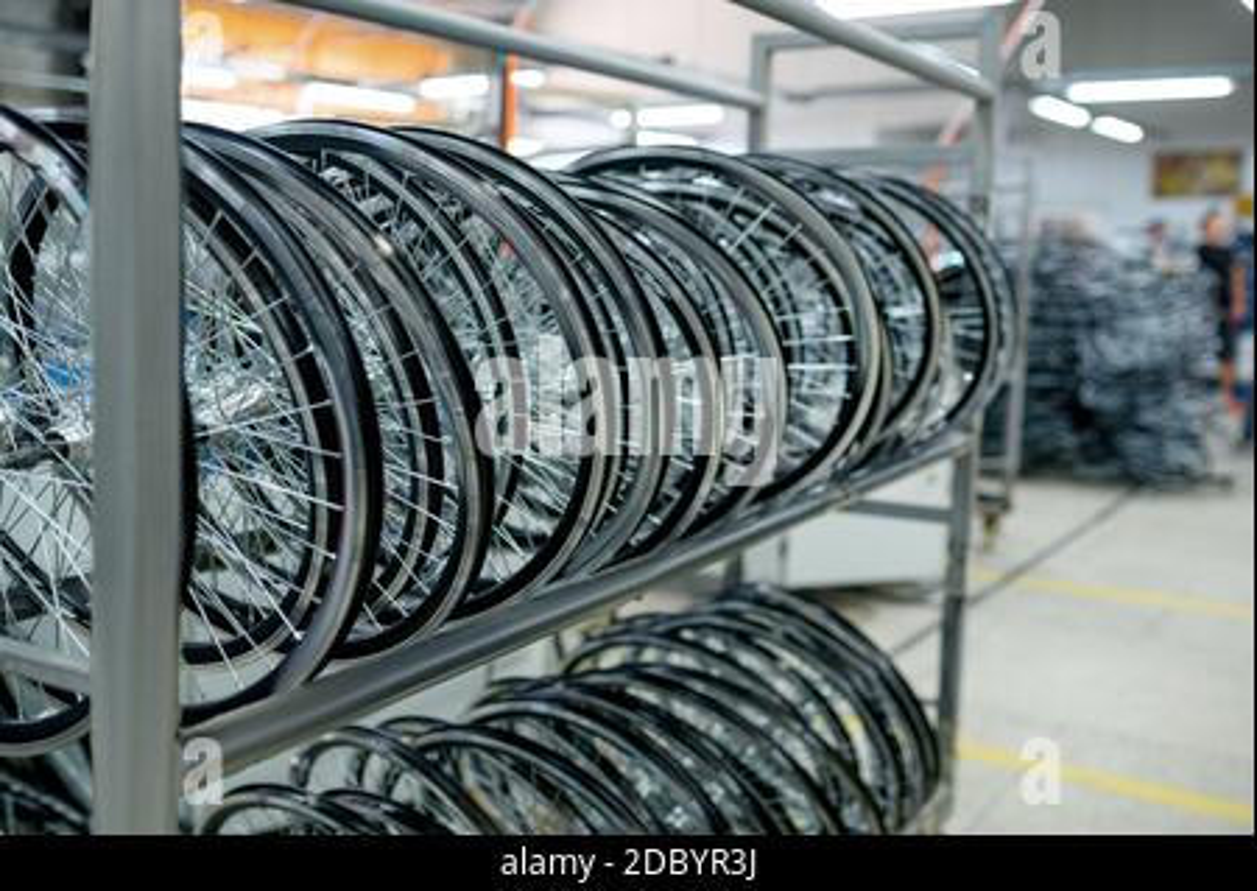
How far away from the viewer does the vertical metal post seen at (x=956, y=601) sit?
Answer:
3.87 metres.
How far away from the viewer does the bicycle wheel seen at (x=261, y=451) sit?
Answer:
2.43 metres.
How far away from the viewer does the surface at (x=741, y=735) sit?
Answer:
3.23 metres.
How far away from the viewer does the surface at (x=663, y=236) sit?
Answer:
2.73 metres.
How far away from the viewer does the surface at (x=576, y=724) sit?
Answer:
3.10 metres.
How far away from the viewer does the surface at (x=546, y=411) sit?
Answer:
2.60 metres.
